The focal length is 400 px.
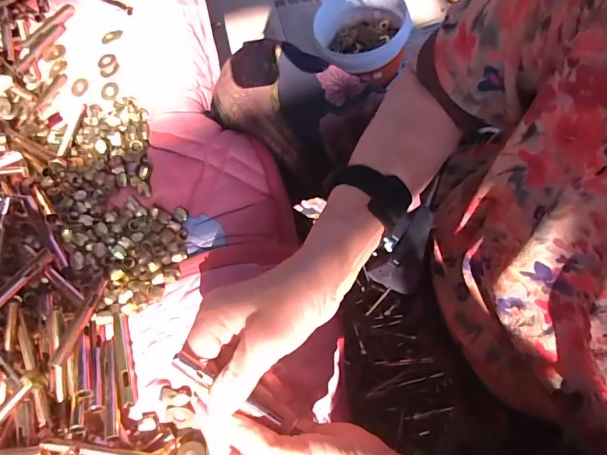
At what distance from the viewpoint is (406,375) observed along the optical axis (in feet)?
1.989

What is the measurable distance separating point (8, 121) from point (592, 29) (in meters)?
0.571

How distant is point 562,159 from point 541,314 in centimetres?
12.4

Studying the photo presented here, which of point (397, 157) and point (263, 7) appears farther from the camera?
point (263, 7)

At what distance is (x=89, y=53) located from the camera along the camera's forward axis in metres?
0.528

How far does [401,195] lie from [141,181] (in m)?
0.264

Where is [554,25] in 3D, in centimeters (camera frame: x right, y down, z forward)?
(13.8, -11.0, 22.9)

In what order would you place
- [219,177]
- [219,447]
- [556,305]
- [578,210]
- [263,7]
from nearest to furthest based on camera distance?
1. [578,210]
2. [219,447]
3. [556,305]
4. [219,177]
5. [263,7]

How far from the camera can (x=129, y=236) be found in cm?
40.9

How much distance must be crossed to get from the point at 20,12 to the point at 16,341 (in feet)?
1.583

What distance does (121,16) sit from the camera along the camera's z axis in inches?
21.13

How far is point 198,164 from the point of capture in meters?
0.420

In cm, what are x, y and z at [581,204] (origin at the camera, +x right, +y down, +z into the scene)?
(16.0, -1.3, 23.1)

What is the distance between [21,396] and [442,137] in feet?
1.308

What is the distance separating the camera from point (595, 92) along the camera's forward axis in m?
0.213

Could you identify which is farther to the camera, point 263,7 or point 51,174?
point 263,7

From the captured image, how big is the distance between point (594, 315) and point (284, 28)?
1.163 m

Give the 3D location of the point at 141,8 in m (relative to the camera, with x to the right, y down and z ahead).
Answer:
(-0.208, -0.278, 0.539)

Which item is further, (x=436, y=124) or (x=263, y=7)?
(x=263, y=7)

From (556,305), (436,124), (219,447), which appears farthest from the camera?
(436,124)

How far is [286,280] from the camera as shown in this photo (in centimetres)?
25.8

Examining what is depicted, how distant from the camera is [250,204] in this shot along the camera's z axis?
1.357 ft

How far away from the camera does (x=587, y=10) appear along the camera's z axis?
0.660 ft
